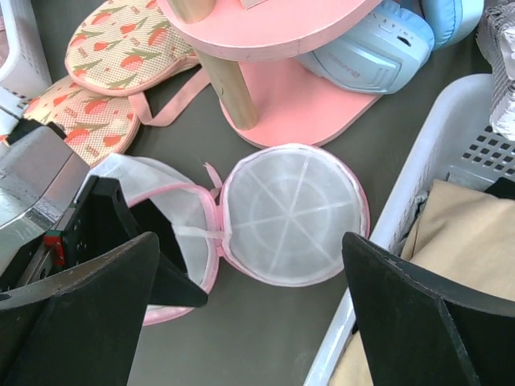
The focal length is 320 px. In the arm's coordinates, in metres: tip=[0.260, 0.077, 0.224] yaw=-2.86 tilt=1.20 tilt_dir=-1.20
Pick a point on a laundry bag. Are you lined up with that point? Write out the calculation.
Laundry bag: pixel (290, 199)
Spot straight below the gripper: (292, 272)
Error right in the image: about 0.000 m
Error up in the image: about 0.082 m
Image right, in the arm's axes = (cos(yaw), sin(yaw)) = (cos(-2.86), sin(-2.86)) = (-0.961, -0.278)
Image up, in the arm's axes = (-sin(yaw), cos(yaw)) = (0.278, -0.961)
Move = error right * image right + error up * image up = 0.000 * (-0.961, -0.278) + 0.082 * (0.278, -0.961) = (0.023, -0.079) m
New position = tip + move = (0.260, 0.077) + (0.023, -0.079) = (0.283, -0.002) m
Length of the move = sqrt(0.023^2 + (-0.079)^2) = 0.082 m
Lined up (within 0.02 m)? 0.082 >= 0.02, so no
